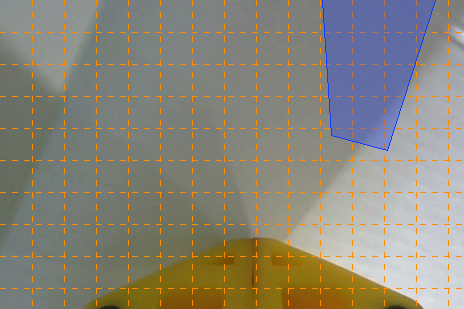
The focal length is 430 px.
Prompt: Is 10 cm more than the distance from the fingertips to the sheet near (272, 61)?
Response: Yep

